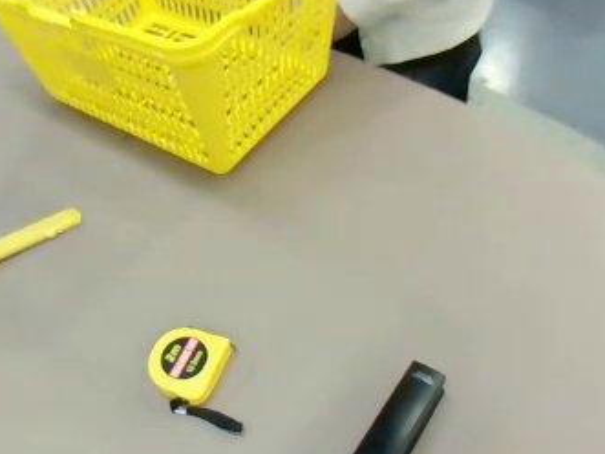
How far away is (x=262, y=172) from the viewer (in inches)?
25.88

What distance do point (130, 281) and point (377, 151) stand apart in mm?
274

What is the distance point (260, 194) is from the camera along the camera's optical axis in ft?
2.100

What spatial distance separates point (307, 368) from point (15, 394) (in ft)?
0.835

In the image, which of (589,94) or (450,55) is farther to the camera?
(589,94)

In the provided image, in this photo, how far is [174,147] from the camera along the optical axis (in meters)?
0.651

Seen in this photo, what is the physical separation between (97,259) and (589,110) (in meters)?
1.841

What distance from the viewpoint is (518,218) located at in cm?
60.3

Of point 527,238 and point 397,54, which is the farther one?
point 397,54

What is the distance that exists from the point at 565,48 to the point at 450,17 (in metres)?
1.605

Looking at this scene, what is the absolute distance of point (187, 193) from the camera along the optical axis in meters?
0.650

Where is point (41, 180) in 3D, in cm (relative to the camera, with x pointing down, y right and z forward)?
(-5.6, -28.1, 68.2)

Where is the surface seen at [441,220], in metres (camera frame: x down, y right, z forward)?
(-0.008, 0.129, 0.607)

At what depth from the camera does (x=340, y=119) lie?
0.695 metres

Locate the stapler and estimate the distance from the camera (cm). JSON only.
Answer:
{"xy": [392, 438], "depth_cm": 44.2}

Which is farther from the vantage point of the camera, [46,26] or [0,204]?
[0,204]

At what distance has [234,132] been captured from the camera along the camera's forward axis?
0.615 metres

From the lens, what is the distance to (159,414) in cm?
50.7
